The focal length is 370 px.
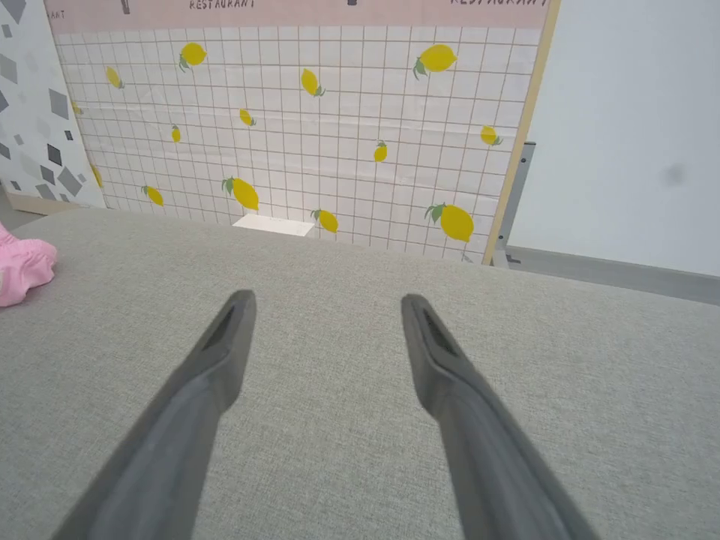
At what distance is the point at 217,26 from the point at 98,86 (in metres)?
0.45

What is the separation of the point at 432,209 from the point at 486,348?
0.66 m

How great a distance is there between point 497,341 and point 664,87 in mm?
878

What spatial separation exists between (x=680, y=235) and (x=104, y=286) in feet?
4.09

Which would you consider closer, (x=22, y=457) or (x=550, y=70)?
(x=22, y=457)

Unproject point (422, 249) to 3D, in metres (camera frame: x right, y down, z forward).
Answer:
(0.160, -0.053, 0.986)

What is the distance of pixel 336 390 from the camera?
27.0 centimetres

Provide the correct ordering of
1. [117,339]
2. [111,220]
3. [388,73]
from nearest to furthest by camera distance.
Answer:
[117,339] < [111,220] < [388,73]

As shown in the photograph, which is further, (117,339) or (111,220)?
(111,220)

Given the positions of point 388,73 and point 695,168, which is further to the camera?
point 695,168

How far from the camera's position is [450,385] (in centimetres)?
8.1

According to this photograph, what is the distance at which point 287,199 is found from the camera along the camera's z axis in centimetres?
103.1

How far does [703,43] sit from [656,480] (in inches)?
38.15

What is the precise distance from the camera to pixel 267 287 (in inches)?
14.70

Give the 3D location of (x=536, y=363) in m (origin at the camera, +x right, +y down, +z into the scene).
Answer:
(0.138, 0.074, 0.311)

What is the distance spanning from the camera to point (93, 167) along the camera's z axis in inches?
45.02

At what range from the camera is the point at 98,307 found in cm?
33.2

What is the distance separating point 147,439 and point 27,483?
0.795 feet

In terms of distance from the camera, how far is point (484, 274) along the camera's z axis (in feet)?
1.43

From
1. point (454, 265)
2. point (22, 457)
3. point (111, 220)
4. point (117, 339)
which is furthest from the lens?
point (111, 220)

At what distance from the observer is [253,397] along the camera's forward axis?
260 mm

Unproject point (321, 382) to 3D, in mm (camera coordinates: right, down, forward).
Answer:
(-29, 84, 276)

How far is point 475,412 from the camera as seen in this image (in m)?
0.07
